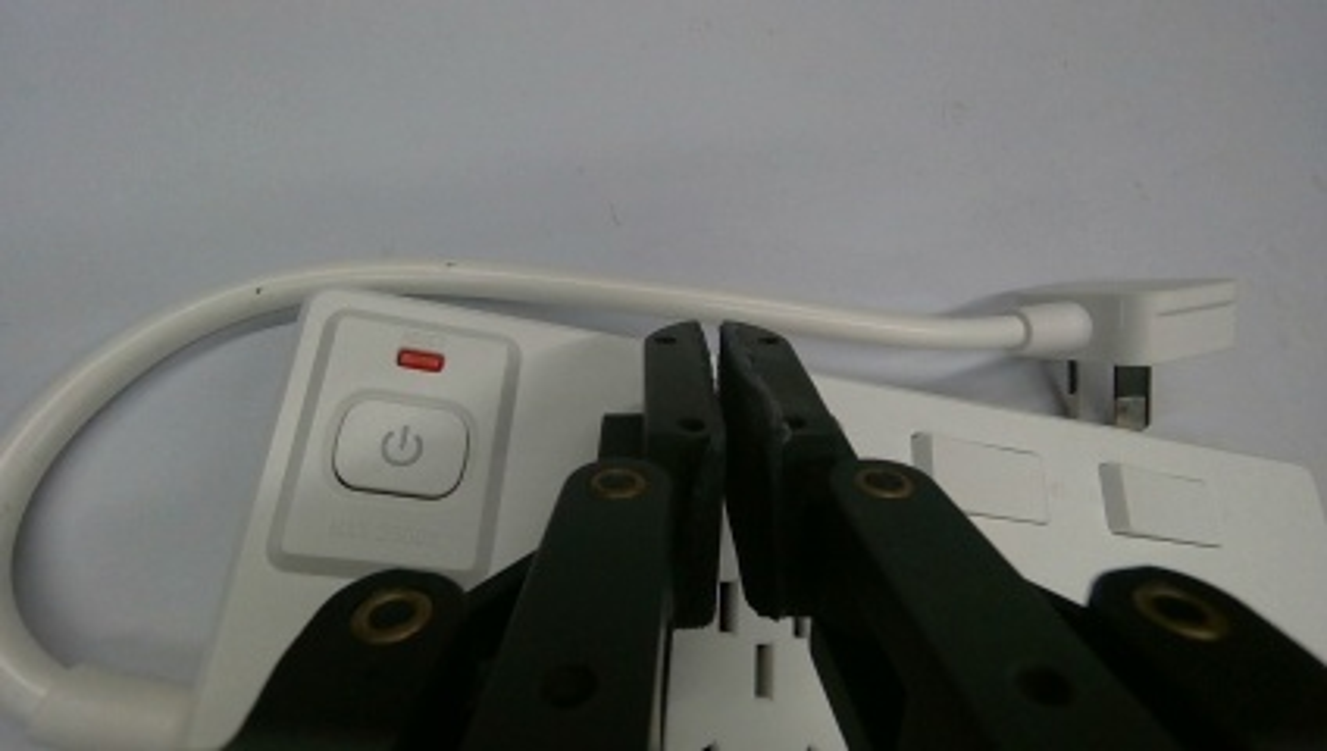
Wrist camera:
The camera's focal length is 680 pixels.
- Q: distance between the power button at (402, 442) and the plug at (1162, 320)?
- 15.0 cm
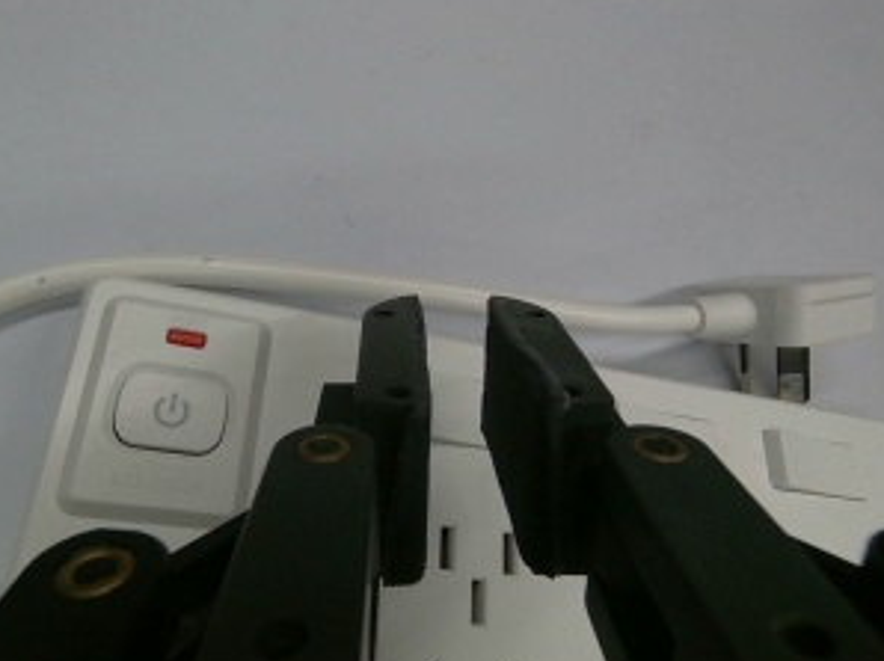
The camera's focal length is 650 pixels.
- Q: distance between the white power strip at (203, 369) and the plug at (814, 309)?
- 14.4 cm
